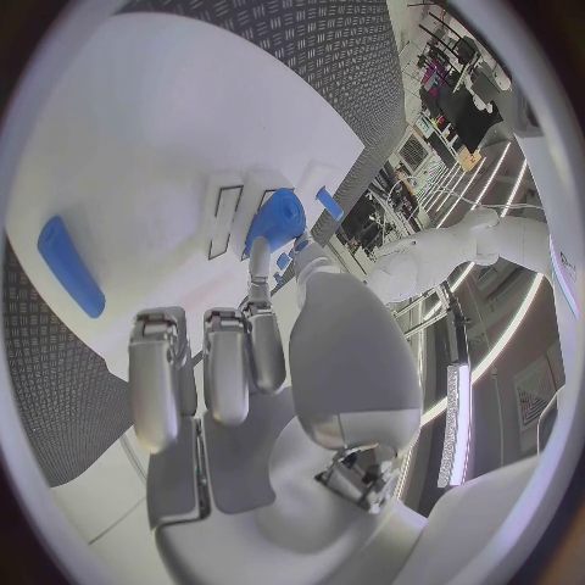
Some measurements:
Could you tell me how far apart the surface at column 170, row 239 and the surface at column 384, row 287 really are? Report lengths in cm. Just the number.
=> 34.8
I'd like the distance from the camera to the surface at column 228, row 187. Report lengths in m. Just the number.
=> 0.088
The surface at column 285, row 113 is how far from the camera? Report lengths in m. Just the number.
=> 0.088
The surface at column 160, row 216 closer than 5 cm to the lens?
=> nope
